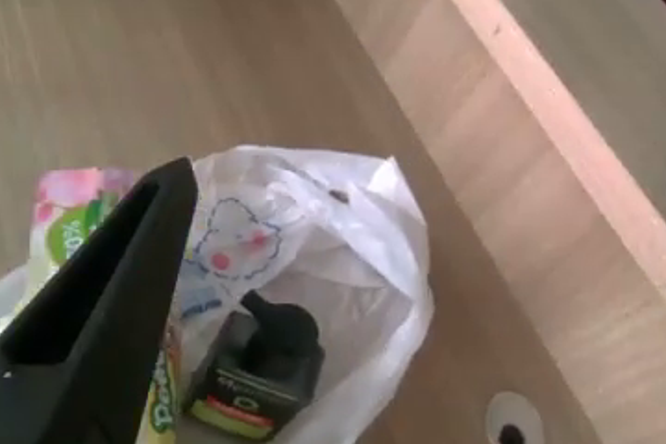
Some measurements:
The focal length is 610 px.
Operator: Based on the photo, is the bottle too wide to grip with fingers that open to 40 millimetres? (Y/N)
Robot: Y
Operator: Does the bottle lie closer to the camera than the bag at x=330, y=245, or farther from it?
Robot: closer
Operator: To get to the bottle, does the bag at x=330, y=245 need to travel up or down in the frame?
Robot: down
